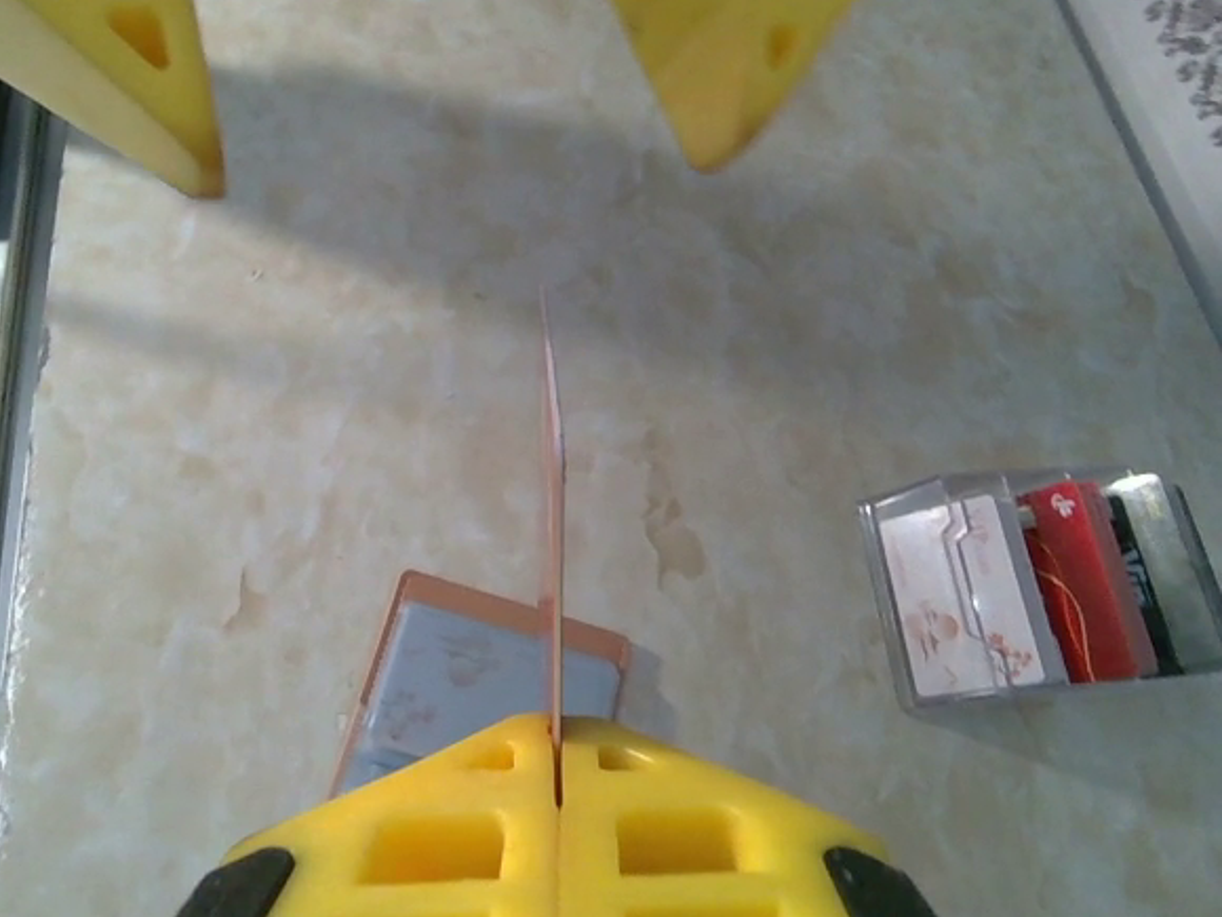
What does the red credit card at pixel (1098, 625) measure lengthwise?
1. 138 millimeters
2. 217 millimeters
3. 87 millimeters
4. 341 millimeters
3. 87 millimeters
